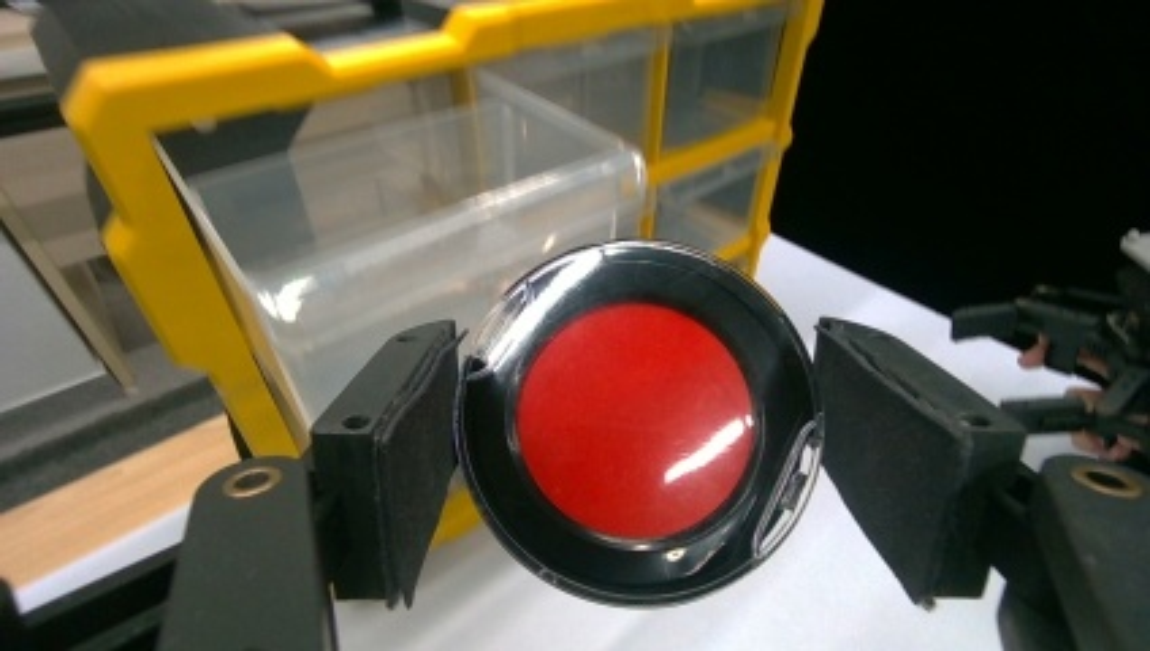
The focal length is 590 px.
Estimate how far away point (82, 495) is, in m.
0.447
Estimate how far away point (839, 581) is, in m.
0.378
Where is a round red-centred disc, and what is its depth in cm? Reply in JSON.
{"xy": [633, 413], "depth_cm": 8.4}
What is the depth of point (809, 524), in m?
0.409
